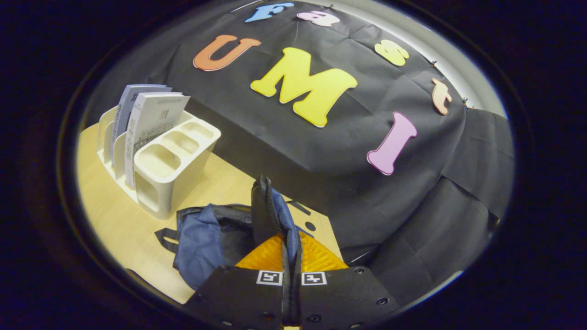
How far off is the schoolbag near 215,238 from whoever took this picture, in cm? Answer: 28.1
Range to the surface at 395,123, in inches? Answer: 19.4
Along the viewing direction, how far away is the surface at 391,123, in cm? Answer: 49.8
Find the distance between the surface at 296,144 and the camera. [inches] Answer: 22.7
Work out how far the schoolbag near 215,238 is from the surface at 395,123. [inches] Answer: 30.3
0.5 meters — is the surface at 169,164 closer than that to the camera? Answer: Yes
